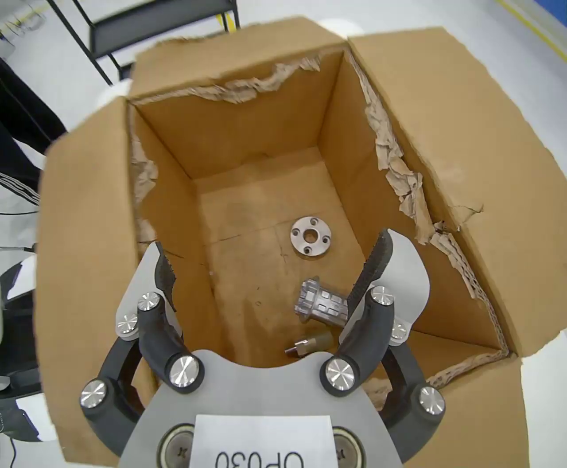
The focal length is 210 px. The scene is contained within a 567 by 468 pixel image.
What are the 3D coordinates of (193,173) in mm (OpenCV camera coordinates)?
(-124, -84, 331)

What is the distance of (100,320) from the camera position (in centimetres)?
15.4

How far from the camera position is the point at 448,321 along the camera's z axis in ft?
0.569

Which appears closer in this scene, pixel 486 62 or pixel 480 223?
pixel 480 223

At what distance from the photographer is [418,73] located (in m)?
0.186

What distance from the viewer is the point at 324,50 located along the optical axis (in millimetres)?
209

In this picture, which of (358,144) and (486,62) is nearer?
(358,144)

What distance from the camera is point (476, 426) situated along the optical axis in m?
0.118

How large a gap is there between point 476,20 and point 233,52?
100.02 inches

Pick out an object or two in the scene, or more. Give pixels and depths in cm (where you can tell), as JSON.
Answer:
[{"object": "round metal flange", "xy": [310, 236], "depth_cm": 30.5}, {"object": "ribbed metal cylinder", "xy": [321, 303], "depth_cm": 24.9}, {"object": "small metal fitting", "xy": [310, 343]}]

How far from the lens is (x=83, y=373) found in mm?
147

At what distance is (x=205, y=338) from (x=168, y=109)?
248 mm

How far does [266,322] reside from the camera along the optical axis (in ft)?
0.925

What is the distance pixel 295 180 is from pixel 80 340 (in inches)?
11.99

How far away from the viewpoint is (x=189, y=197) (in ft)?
1.013

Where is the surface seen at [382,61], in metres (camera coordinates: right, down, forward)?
(0.107, -0.162, 0.194)

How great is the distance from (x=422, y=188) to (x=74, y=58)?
253.9 centimetres
